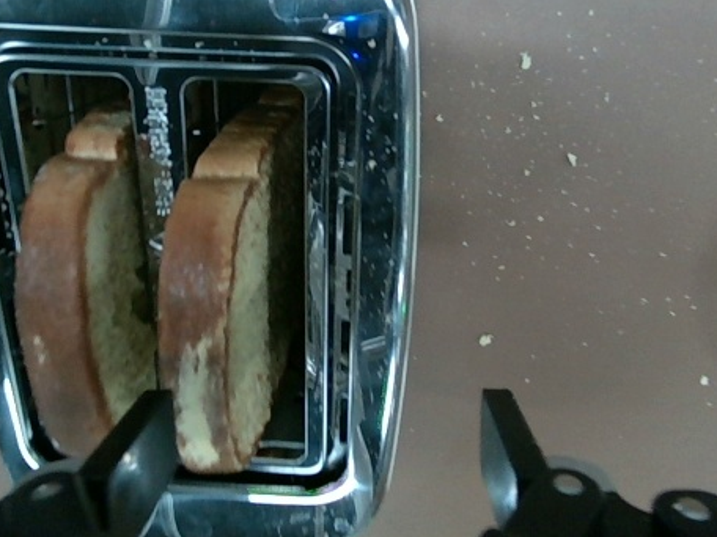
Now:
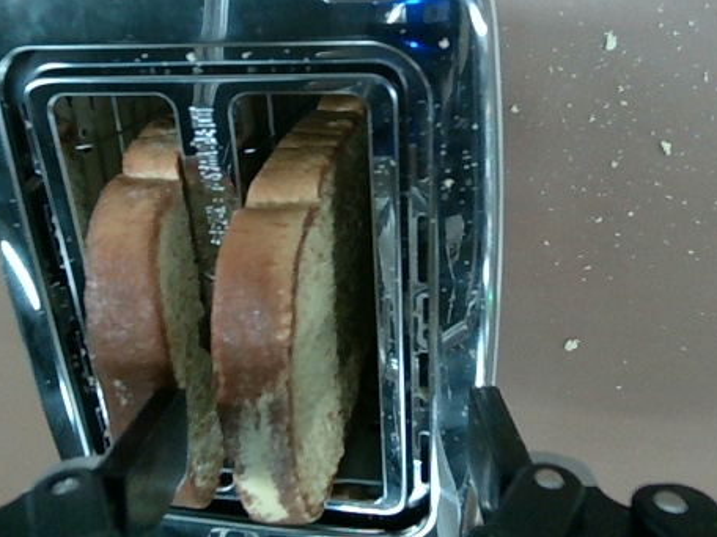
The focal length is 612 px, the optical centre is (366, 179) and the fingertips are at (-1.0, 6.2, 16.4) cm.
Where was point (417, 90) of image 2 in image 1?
[348, 83]
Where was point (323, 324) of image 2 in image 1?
[256, 290]
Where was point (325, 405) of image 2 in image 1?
[256, 365]
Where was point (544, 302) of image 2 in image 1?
[462, 299]
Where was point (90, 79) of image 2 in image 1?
[52, 57]
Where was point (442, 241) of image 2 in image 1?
[365, 216]
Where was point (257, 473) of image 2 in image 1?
[193, 415]
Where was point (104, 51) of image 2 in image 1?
[67, 33]
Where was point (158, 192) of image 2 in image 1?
[93, 169]
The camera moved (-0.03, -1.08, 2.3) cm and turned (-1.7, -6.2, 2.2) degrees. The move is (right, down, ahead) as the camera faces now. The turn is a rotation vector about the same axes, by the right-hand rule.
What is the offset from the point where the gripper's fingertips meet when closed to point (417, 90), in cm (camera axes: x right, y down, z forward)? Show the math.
Match in image 1: (348, 83)
Lens distortion: small
With the camera's turn undone = (348, 83) rotated by (1.7, 6.2, -2.2) degrees = (410, 64)
Parallax in y = 64 - 90 = -26 px
Pixels from centre = 64 - 179 = -115 px
Depth = (focal length × move down - pixels from centre × move ahead) / parallax = (612 × (-1.08) - (-115) × 2.3) / (-26) = (-660.96 - (-264.5)) / (-26) = -396.46 / (-26) = 15.2 cm
Right of the camera = (x - centre x) × depth / focal length = (417 - 366) × 15.2 / 612 = 1.3 cm
Down from the camera = (y - centre y) × depth / focal length = (90 - 179) × 15.2 / 612 = -2.2 cm
Offset = (right, down, depth) - fingertips = (1.3, -2.2, 15.2) - (-1.0, 6.2, 16.4) = (2.3, -8.4, -1.2) cm
Would closing now pinch that exact spot? no
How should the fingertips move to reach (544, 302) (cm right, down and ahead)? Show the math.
Match in image 1: (462, 299)
Lens distortion: small
With the camera's turn undone = (462, 299) rotated by (1.7, 6.2, -2.2) degrees = (535, 278)
Parallax in y = 278 - 302 = -24 px
Pixels from centre = 278 - 179 = 99 px
Depth = (focal length × move down - pixels from centre × move ahead) / parallax = (612 × (-1.08) - 99 × 2.3) / (-24) = (-660.96 - 227.7) / (-24) = -888.66 / (-24) = 37.0 cm
Right of the camera = (x - centre x) × depth / focal length = (544 - 366) × 37.0 / 612 = 10.8 cm
Down from the camera = (y - centre y) × depth / focal length = (302 - 179) × 37.0 / 612 = 7.4 cm
Offset = (right, down, depth) - fingertips = (10.8, 7.4, 37.0) - (-1.0, 6.2, 16.4) = (11.8, 1.2, 20.6) cm
Would closing now pinch that exact spot? no
